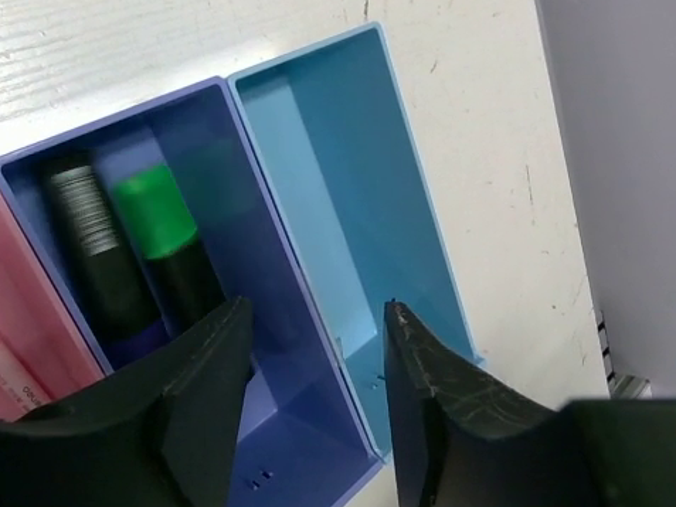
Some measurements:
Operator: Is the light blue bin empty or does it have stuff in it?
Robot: empty
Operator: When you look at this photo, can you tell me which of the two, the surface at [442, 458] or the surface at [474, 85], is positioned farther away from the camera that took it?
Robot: surface at [474, 85]
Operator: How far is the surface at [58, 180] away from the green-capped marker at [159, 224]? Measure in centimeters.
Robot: 4.0
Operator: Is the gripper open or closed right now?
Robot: open
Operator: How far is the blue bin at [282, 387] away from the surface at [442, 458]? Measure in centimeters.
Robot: 20.1
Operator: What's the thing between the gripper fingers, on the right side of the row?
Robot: a light blue bin
